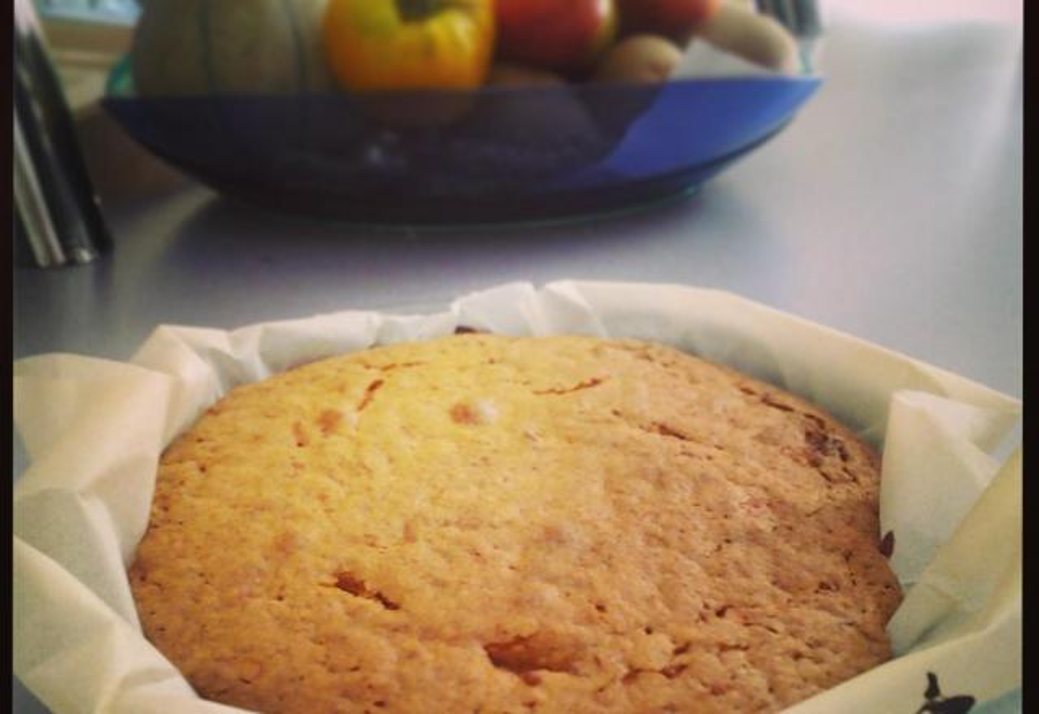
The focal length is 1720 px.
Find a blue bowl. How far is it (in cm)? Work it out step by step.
Location: (465, 148)
Endpoints: (148, 148), (791, 119)
Apparent size = sqrt((791 - 148)^2 + (148 - 119)^2) = 644 px
Real size: about 33.0 cm
Depth = focal length * real size / apparent size = 1720 * 33.0 / 644 = 88.1 cm
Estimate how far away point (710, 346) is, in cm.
76.2
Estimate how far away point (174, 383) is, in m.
0.704
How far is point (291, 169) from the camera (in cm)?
89.2
